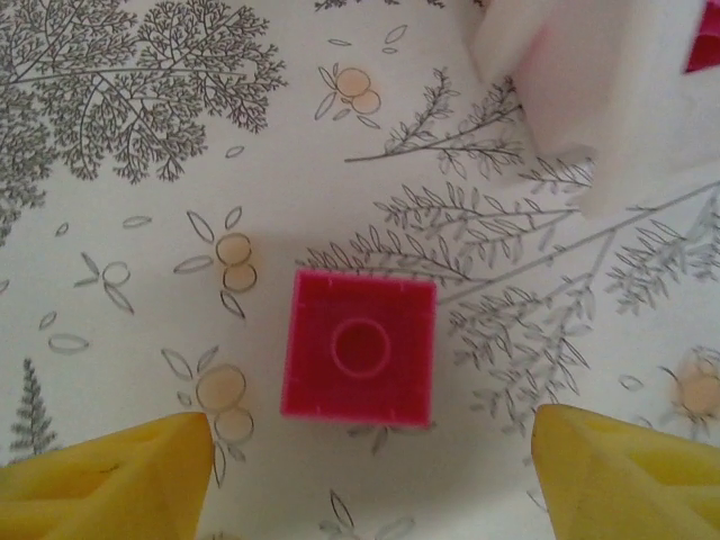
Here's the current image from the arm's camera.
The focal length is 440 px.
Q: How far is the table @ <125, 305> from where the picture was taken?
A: approx. 11.5 centimetres
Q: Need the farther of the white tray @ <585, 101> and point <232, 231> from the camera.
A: point <232, 231>
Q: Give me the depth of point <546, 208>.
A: approx. 13.0 centimetres
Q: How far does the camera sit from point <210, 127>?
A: approx. 12.6 centimetres
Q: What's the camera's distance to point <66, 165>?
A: approx. 12.1 centimetres
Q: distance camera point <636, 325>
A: approx. 12.5 centimetres
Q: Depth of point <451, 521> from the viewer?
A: approx. 11.2 centimetres
